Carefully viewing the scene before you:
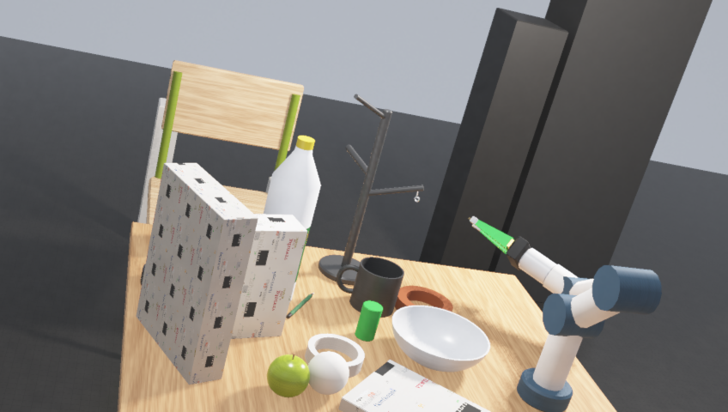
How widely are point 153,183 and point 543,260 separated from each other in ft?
4.87

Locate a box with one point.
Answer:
[195, 270]

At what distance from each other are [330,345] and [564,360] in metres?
0.40

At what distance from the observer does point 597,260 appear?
384.3 cm

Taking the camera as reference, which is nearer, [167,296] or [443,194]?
[167,296]

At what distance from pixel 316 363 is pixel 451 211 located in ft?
7.48

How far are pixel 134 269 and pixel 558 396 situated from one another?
0.78 meters

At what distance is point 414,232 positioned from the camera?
4.26 meters

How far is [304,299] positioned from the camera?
1.65 metres

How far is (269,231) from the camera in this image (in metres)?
1.42

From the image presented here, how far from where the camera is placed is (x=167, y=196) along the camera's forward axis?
1360mm

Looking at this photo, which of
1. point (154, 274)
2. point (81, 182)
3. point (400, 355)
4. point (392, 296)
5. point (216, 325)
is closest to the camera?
point (216, 325)

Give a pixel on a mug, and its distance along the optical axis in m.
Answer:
(373,283), 1.650 m

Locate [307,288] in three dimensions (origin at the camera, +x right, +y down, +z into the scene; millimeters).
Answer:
(-109, 160, 1711)

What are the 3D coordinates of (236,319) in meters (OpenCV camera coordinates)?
(-0.211, 0.188, 1.462)

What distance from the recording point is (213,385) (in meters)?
1.34

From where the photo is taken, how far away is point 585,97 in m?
3.51

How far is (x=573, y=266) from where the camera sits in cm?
383.0

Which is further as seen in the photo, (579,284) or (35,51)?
(35,51)
